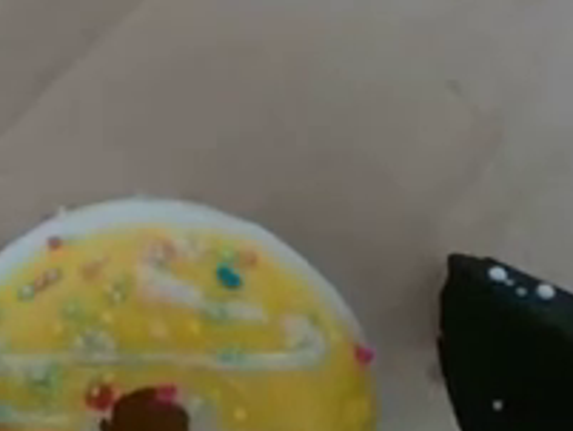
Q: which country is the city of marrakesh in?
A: marrakesh is in morocco.
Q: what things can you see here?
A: a yellow donut and a black object with white spots
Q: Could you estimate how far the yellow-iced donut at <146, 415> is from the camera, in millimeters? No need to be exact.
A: 98 millimeters.
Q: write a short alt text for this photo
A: a yellow-iced donut with colorful sprinkles next to a dark object with white dots on a plain surface.
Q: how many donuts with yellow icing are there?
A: just one
